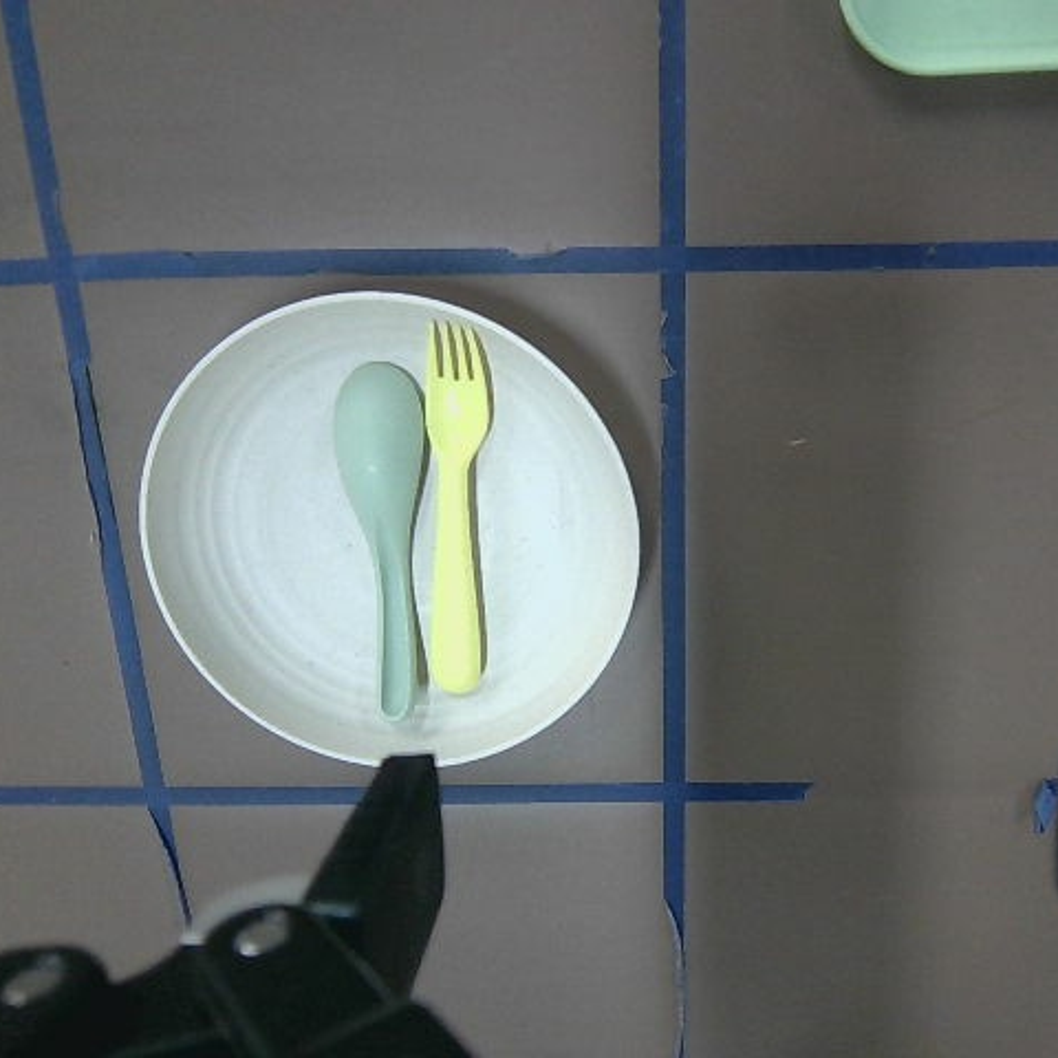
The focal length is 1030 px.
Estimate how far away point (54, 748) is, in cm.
46.9
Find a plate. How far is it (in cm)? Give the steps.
Position in the image: (250, 534)
Edge pixels: (139, 527), (638, 527)
Size in the image = 638 - 139 = 499 px
Physical size ≈ 19.7 cm
Distance from the camera = focal length * physical size / size in the image = 1030 * 19.7 / 499 = 40.7 cm
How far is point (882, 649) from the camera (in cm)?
45.2
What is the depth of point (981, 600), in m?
0.445
